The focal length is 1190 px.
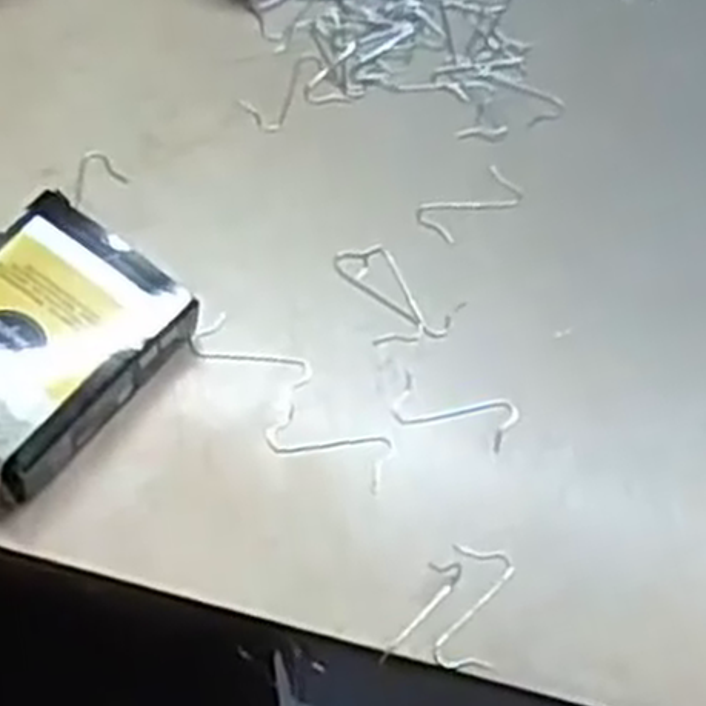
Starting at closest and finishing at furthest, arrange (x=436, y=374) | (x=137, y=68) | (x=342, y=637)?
(x=342, y=637), (x=436, y=374), (x=137, y=68)

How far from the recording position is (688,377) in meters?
0.37

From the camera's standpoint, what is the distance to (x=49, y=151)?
1.216ft

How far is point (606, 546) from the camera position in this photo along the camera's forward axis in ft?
1.10

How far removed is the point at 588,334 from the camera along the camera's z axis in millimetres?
369

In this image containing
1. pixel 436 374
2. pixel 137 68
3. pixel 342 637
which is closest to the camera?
pixel 342 637

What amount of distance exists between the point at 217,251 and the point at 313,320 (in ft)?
0.12

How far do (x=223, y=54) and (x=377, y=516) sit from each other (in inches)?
6.71

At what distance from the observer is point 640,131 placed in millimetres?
407

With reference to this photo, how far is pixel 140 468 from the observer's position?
33.0 centimetres

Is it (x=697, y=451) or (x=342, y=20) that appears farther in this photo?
(x=342, y=20)

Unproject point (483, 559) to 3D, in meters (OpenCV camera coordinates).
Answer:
(0.036, 0.057, 0.327)

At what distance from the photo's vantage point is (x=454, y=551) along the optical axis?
32.7cm

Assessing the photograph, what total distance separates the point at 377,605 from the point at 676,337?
131 millimetres

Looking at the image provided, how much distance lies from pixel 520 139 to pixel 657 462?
119 millimetres

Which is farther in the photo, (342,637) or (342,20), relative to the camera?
(342,20)

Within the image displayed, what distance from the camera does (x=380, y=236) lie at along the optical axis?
37.4 centimetres

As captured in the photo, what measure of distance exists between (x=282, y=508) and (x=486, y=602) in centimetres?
6.1

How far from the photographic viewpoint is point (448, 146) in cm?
39.4

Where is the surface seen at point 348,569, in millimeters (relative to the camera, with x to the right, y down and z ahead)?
(-1, 59, 322)

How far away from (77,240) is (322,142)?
9.5cm

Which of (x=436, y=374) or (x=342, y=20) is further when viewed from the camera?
(x=342, y=20)

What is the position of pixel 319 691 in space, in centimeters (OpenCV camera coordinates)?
(-0.9, 9.3, 32.6)
